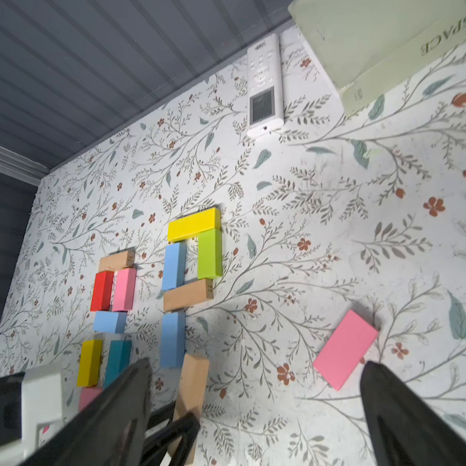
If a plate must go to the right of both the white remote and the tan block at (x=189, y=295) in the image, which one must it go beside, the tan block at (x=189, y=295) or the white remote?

the white remote

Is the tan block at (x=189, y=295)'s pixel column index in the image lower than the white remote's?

yes

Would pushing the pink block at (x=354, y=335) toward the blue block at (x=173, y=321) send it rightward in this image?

no

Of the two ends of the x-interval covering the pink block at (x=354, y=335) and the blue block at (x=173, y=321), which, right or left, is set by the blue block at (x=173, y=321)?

left

